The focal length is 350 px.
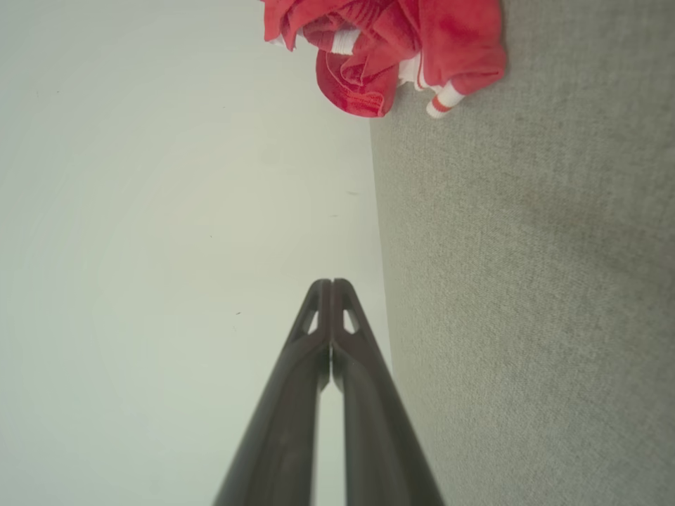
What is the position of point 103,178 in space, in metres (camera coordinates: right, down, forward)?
(-0.322, -0.103, 0.475)

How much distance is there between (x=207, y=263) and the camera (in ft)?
1.844

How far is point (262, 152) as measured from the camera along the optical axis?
19.14 inches

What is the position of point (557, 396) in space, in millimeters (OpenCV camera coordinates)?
(100, 65, 155)

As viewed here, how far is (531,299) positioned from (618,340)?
44 millimetres

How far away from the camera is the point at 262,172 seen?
50.0cm

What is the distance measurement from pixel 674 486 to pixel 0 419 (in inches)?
38.95

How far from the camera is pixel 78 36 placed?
15.40 inches

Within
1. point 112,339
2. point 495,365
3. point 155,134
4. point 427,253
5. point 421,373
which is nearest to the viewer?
point 495,365

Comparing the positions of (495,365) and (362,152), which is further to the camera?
(362,152)

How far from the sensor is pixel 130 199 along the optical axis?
49.4 cm

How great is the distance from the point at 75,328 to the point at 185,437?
35.0cm

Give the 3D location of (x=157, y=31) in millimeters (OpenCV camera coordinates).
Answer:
(-208, -258, 395)

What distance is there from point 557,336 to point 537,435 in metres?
0.062

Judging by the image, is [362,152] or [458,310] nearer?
[458,310]

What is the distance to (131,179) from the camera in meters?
0.480

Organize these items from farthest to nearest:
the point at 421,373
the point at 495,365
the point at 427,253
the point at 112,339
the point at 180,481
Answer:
1. the point at 180,481
2. the point at 112,339
3. the point at 421,373
4. the point at 427,253
5. the point at 495,365

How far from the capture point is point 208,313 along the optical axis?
0.611m

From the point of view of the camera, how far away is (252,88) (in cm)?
44.2

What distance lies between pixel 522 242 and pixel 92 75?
503 mm

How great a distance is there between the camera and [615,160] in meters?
0.108

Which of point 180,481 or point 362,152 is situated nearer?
point 362,152

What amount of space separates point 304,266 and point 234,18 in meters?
0.359
